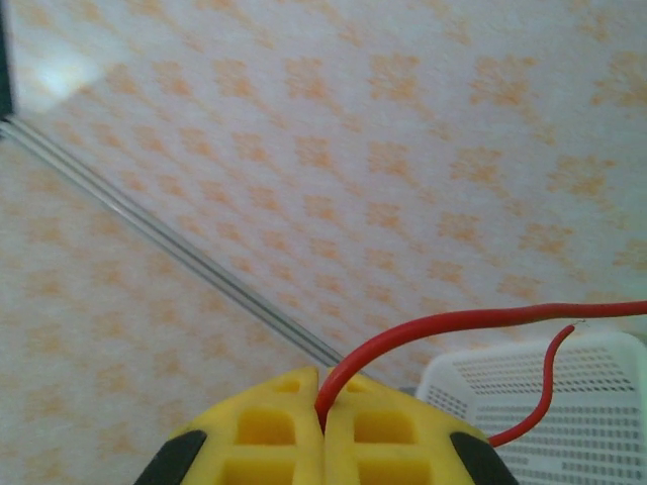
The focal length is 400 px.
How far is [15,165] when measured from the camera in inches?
27.24

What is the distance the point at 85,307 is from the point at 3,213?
0.206 m

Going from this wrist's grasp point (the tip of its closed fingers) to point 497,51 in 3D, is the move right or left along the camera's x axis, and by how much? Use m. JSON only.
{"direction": "right", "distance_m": 0.137}

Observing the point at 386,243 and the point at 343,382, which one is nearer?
the point at 343,382

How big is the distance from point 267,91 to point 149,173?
12.83 inches

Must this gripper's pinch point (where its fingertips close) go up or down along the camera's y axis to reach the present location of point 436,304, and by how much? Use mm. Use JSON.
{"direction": "down", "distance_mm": 66}

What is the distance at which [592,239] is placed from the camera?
1.350ft

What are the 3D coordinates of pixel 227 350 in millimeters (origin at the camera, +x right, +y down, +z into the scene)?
(-201, 224, 795)

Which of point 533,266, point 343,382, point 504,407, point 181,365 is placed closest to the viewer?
point 343,382

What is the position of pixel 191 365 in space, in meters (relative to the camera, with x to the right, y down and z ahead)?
(-0.259, 0.240, 0.749)

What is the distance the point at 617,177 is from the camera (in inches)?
13.86

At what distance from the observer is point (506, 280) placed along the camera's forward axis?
51.0cm

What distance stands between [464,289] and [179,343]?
0.528 metres

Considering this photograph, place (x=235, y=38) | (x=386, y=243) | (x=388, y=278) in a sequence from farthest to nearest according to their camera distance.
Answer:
(x=388, y=278), (x=386, y=243), (x=235, y=38)

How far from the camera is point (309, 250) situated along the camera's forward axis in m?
0.644

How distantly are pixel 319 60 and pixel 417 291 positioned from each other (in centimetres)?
37.0

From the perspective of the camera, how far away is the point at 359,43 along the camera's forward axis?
0.358 metres

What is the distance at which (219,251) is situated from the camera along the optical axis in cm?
77.1

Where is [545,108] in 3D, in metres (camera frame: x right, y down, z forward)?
(0.186, -0.111, 0.334)

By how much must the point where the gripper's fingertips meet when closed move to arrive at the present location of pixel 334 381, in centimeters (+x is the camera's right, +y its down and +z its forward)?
(0.1, -0.8, -1.7)

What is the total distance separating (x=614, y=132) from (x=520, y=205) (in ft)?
0.365

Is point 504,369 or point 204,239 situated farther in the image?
point 204,239

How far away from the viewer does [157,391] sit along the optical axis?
0.703 metres

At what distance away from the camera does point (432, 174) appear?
43.3 centimetres

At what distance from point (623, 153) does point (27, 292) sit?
826 millimetres

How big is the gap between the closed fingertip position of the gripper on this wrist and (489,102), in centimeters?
33.3

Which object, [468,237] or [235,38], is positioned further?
[468,237]
